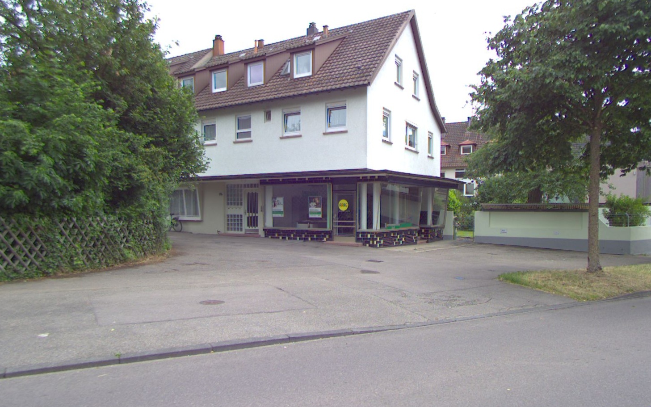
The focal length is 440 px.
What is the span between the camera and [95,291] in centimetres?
711

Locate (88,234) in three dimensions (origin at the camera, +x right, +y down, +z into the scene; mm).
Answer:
(-5462, 680, 9848)

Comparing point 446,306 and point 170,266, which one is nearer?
point 446,306

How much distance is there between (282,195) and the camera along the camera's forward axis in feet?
71.7

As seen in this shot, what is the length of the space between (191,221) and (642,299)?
1873 centimetres

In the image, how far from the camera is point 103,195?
10787mm

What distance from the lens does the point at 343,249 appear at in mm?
15691

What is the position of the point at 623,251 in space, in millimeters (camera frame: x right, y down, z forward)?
(12621, 1994, 19278)

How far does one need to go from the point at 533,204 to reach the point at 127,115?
62.7 feet

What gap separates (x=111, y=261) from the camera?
1028 centimetres

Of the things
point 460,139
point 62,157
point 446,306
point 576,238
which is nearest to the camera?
point 446,306

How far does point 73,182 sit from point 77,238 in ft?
6.23

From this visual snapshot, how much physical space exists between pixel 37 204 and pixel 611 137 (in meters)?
14.4

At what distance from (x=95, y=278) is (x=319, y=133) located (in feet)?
39.7

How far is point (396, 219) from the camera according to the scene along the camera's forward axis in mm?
21389

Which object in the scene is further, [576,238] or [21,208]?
[576,238]

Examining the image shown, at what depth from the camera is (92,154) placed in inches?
365

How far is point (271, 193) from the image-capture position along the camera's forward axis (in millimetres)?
20247

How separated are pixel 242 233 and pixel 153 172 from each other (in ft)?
28.4

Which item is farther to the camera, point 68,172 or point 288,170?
point 288,170

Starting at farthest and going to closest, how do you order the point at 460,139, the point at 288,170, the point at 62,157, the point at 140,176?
the point at 460,139 > the point at 288,170 > the point at 140,176 > the point at 62,157

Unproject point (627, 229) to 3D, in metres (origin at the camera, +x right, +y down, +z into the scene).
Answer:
(13.68, 1.17, 20.65)

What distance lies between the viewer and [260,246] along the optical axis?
1567 cm
